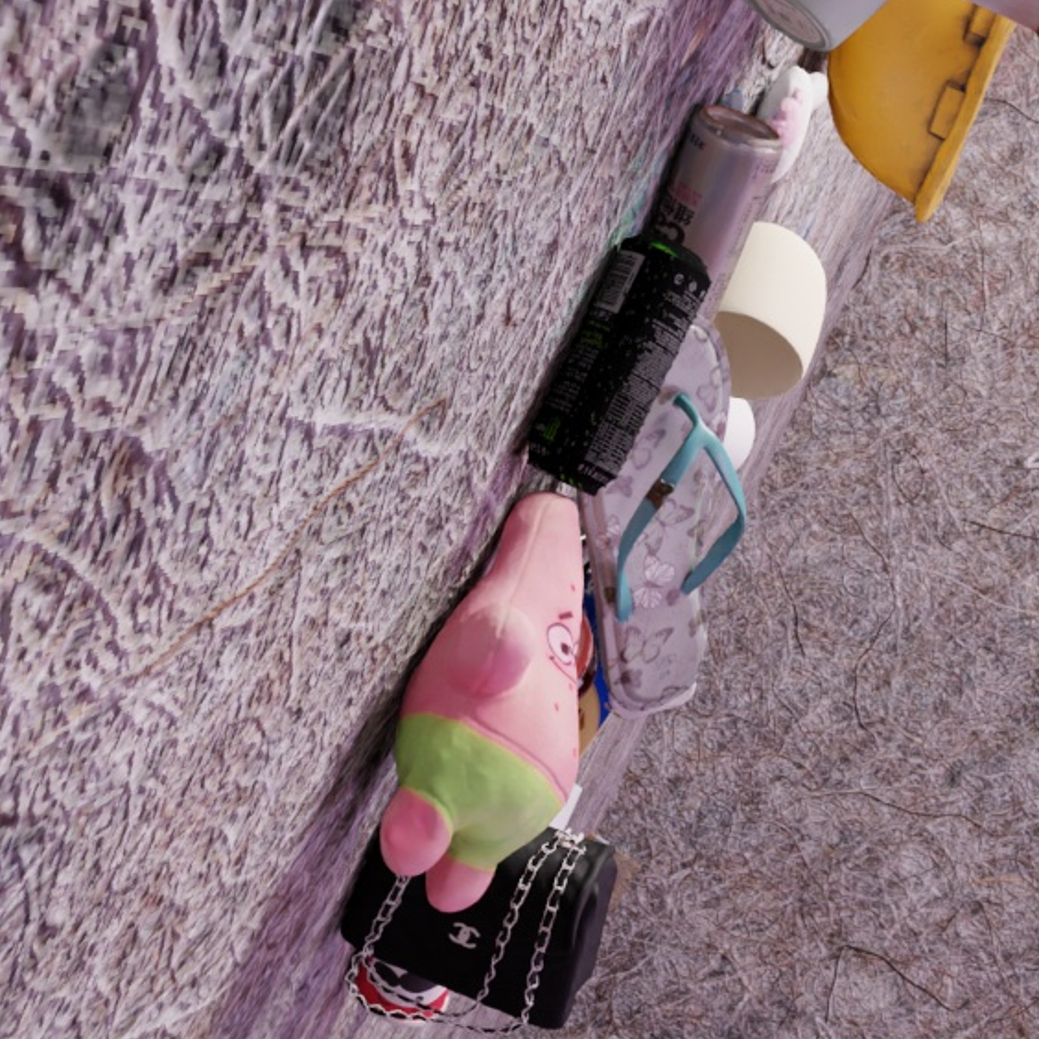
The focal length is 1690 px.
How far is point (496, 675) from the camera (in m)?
0.868
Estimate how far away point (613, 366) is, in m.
0.866
